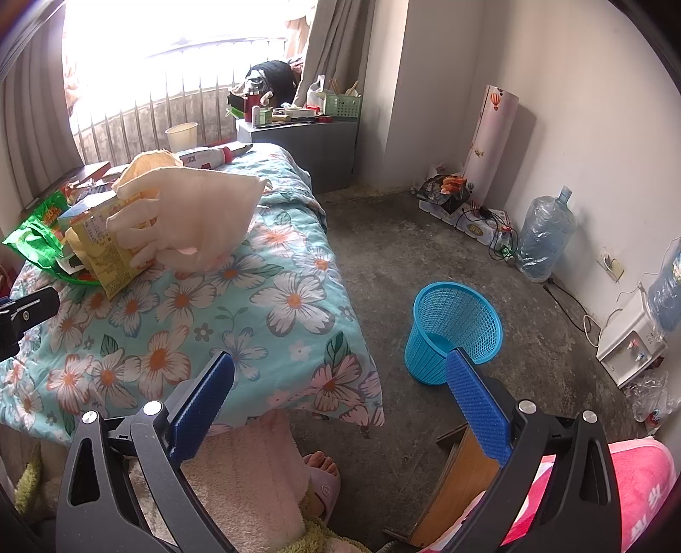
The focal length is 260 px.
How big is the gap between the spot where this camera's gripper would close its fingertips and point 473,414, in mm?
72

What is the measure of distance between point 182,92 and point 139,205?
229.6 cm

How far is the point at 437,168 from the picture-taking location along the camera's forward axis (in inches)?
56.46

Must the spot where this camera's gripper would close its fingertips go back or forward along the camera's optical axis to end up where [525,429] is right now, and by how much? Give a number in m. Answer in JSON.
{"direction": "back", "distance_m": 0.079}

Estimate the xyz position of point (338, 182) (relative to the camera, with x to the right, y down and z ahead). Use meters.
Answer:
(0.004, -0.556, 1.404)

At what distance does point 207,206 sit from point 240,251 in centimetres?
6.8

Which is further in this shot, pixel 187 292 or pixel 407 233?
pixel 407 233

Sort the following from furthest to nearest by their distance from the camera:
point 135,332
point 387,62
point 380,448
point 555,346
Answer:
point 387,62
point 555,346
point 380,448
point 135,332

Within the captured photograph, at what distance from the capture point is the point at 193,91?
1.537 metres

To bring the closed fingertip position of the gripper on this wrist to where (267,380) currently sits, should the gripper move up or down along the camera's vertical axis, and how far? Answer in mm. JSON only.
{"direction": "down", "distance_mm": 43}

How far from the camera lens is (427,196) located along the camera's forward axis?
1224 millimetres

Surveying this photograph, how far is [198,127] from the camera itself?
70.98 inches

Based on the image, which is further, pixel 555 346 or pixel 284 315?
pixel 555 346

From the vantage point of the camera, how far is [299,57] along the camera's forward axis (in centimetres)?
138.0

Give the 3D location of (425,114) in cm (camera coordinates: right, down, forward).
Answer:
(48.4, -92.4, 118.0)

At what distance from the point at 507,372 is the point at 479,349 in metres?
0.239

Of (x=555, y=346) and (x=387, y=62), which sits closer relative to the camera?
(x=555, y=346)

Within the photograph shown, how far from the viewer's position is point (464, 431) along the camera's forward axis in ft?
1.520

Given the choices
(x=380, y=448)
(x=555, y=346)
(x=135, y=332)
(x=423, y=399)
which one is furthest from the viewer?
(x=555, y=346)

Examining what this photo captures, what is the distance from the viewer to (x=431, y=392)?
26.56 inches

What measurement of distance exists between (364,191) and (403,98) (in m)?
0.592

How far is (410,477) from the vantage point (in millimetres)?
502

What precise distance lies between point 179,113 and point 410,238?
85.14 inches

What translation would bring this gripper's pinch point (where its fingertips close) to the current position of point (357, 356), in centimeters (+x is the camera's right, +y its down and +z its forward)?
(1.6, 2.9, 9.2)

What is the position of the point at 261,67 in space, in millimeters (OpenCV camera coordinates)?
(-490, -1372, 1212)

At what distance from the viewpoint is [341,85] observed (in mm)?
1126

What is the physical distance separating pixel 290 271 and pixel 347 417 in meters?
0.158
